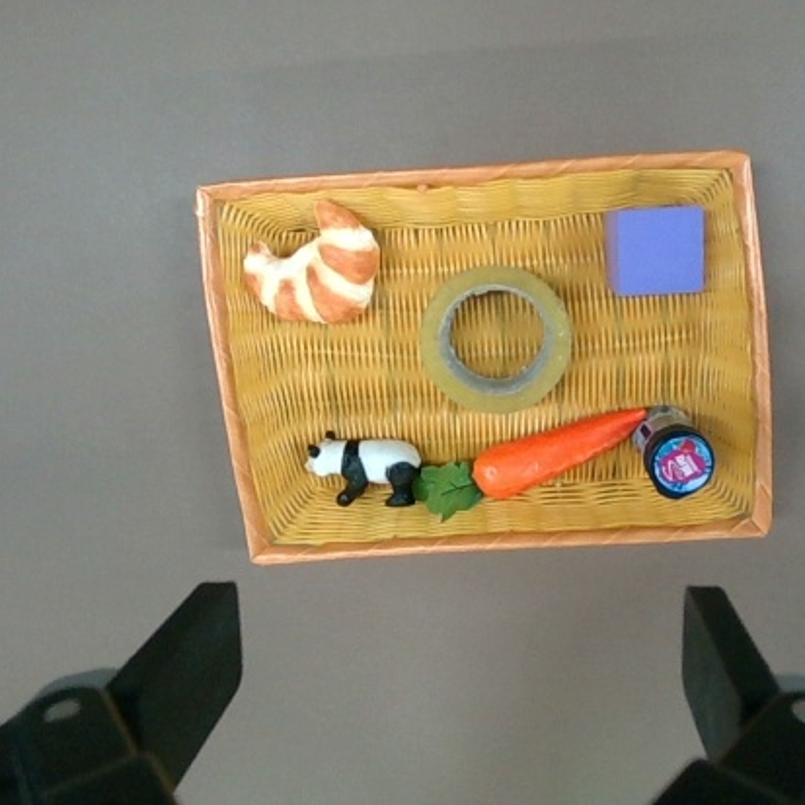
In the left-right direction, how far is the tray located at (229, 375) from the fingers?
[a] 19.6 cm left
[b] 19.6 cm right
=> a
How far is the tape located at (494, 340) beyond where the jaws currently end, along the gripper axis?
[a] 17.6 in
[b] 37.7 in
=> a
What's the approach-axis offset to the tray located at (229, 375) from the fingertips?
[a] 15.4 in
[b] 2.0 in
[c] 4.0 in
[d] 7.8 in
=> a
